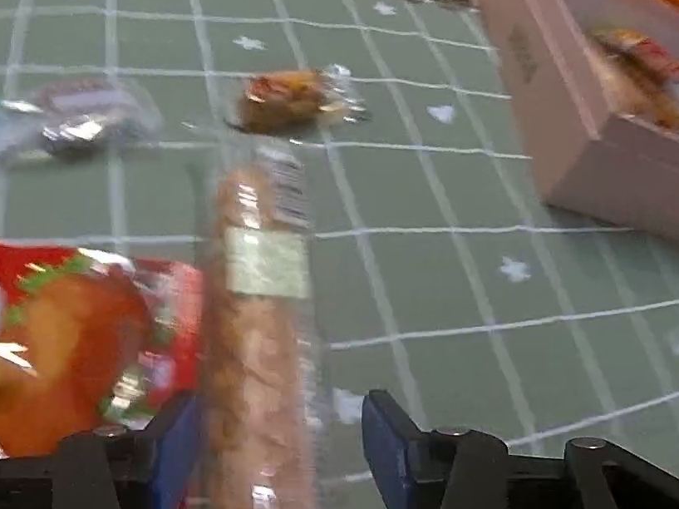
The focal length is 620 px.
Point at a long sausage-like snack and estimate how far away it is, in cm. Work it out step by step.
Pixel: (259, 418)
Endpoints: (208, 366), (312, 364)
Size in the image = sqrt((312 - 208)**2 + (366 - 364)**2) = 104 px
Real size ~ 3.1 cm
Depth = focal length * real size / size in the image = 620 * 3.1 / 104 = 18.5 cm
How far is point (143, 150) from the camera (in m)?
0.252
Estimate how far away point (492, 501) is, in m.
0.076
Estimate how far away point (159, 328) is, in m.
0.200
